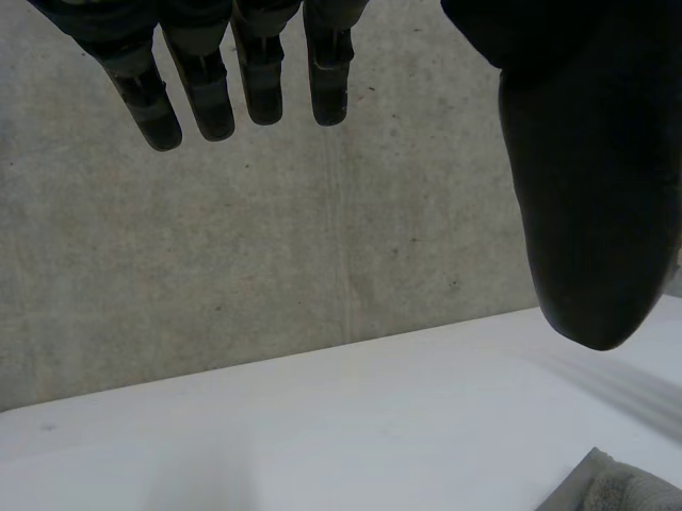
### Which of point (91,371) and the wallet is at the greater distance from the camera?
The camera can't see the wallet from here.

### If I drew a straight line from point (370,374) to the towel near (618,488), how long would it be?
That's roughly 34.9 centimetres.

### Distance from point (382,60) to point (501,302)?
Somewhere around 49.9 centimetres.

